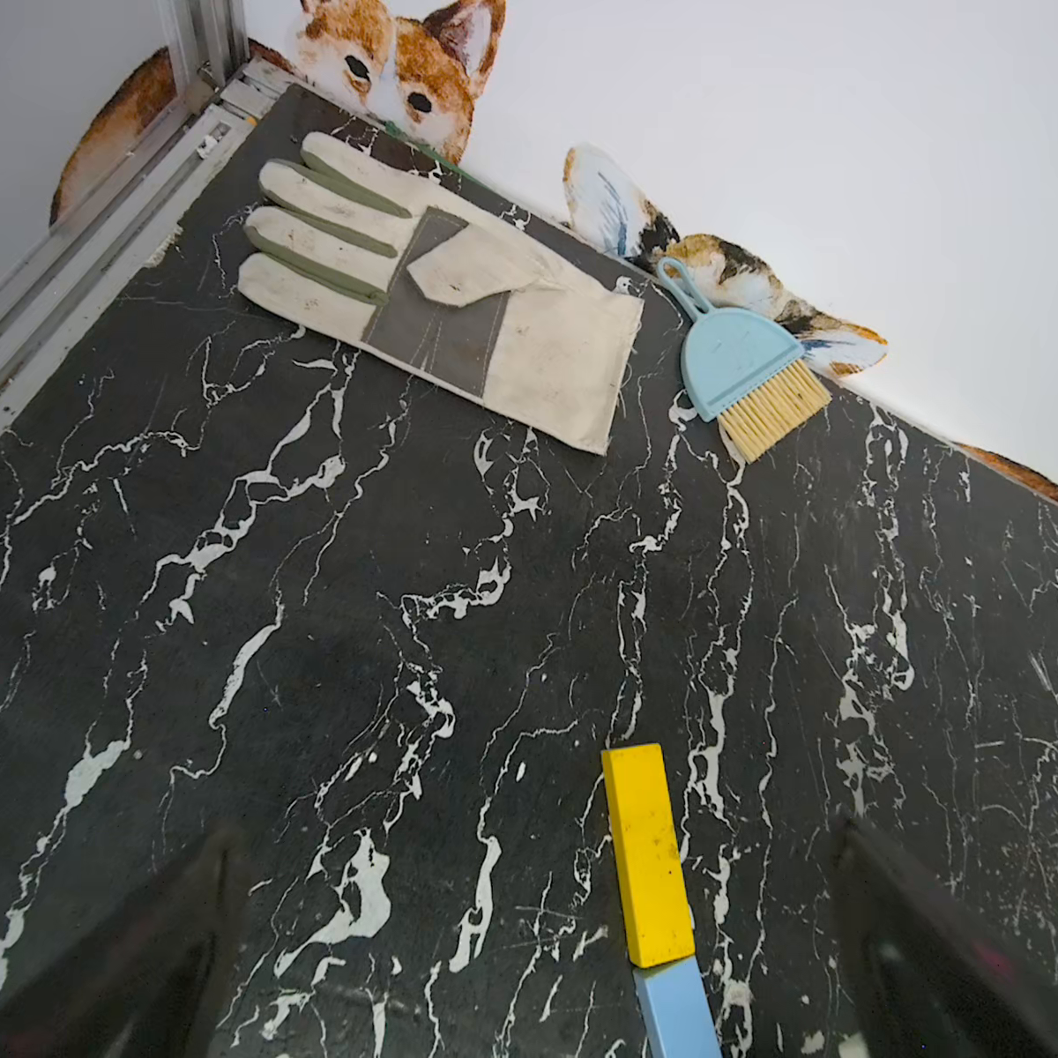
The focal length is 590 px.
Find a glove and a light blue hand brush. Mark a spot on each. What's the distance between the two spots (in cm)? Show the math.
Glove: at (387, 262), depth: about 37.5 cm
Light blue hand brush: at (751, 383), depth: about 43.7 cm
Offset in the image plane: about 25.9 cm
Depth offset = 43.7 - 37.5 = 6.2 cm
Total distance = sqrt(offset in the image plane^2 + depth offset^2) = sqrt(25.9^2 + 6.2^2) = 26.6 cm
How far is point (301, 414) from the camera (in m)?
0.332
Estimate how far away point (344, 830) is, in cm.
27.0
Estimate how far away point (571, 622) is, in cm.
33.9
